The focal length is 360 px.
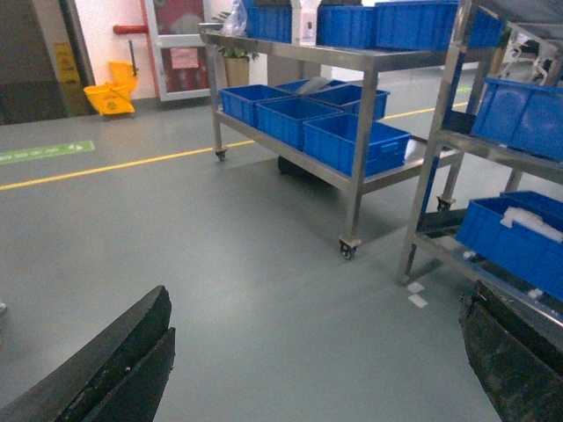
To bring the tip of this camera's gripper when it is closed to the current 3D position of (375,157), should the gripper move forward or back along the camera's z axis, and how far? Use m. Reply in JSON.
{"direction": "forward", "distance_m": 1.440}

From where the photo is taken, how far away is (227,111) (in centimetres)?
243.5

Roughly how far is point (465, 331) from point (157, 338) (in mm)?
90

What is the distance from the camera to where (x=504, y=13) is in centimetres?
113.6

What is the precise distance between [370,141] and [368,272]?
26.54 inches

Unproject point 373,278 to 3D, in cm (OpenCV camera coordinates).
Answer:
(37.4, 26.6, 159.7)

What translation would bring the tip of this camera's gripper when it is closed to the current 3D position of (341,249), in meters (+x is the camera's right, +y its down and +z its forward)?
(0.240, 0.123, 1.616)

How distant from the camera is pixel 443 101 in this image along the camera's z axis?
1.146 metres

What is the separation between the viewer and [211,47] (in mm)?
2313

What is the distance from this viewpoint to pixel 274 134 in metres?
2.016

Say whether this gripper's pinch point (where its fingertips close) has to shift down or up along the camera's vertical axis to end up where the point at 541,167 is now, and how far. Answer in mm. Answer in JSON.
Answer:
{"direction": "up", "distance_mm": 164}

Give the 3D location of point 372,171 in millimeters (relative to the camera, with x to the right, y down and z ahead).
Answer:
(365, -209, 1575)

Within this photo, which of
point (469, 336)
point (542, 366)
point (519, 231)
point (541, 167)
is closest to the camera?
point (542, 366)

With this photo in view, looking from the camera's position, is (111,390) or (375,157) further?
(375,157)

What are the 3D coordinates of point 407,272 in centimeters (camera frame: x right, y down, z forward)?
(50.4, 22.8, 152.5)

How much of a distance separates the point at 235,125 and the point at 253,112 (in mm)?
230

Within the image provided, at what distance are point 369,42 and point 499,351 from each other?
1785 mm

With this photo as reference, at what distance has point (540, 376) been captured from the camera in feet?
0.236

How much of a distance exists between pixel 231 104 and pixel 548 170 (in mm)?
1861

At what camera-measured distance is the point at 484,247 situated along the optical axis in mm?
1294

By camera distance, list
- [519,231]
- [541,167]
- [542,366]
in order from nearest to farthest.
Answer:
[542,366], [541,167], [519,231]

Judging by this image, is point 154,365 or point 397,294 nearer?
point 154,365

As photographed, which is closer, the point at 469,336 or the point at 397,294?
the point at 469,336

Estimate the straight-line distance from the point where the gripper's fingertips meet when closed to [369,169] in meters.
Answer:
1.517

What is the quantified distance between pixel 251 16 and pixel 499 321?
2.342m

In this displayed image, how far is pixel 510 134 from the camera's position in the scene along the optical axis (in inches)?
41.94

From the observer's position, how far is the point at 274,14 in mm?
1898
